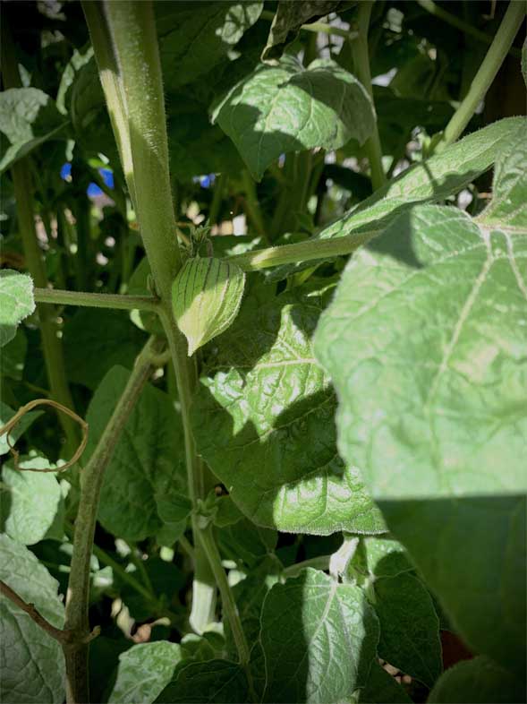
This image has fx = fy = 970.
The extra depth of point (235, 395) over the cape gooseberry husk near (206, 298) is 56 millimeters.
Between the thin side branch near (97, 299) and the cape gooseberry husk near (206, 298), the distance is 40 millimeters.
A straight line from point (235, 395) to point (354, 441) would be 134 millimeters long.
The thin side branch near (97, 299) is more remote from the camera than point (354, 441) by 87 millimeters.
The distance from the camera to point (232, 16) exceeds that to point (517, 374) by 184 millimeters.
